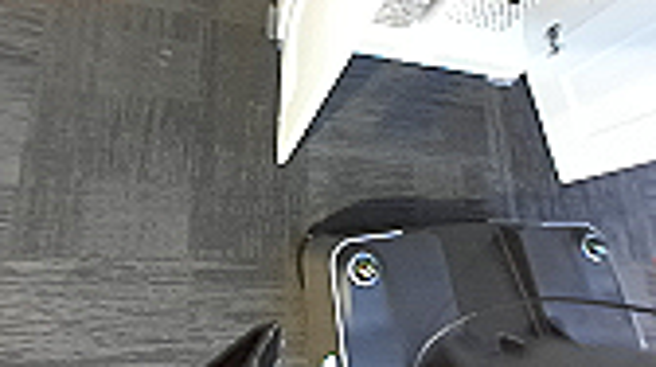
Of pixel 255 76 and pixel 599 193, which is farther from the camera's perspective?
pixel 599 193

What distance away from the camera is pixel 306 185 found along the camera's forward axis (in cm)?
90.0

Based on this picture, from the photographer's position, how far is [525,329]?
67.2 cm

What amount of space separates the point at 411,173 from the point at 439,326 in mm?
487

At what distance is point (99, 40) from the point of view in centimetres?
82.8

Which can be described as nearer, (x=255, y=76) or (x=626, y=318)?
(x=626, y=318)

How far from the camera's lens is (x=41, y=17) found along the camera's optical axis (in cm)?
80.2

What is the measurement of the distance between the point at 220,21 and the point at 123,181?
49.0 centimetres

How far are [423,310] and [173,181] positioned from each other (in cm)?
60.4

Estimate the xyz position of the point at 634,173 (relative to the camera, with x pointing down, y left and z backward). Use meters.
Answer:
(-0.071, -1.129, -1.261)

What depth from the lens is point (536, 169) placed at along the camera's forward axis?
1138 millimetres

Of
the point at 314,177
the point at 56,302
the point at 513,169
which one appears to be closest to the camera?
the point at 56,302

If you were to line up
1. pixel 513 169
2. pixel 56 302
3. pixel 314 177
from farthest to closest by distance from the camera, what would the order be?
pixel 513 169 → pixel 314 177 → pixel 56 302

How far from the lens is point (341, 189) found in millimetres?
926

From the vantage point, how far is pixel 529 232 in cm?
73.4

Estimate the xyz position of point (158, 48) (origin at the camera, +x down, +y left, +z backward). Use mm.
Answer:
(-359, 410, -866)

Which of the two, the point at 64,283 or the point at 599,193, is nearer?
the point at 64,283

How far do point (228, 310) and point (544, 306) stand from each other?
25.60 inches

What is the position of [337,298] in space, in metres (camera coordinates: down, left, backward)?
(0.175, -0.024, -0.579)

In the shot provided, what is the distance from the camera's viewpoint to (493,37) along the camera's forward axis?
0.966 m

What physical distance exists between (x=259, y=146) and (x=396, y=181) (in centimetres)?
38.6

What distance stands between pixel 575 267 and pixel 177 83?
99.7cm

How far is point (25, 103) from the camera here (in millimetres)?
755
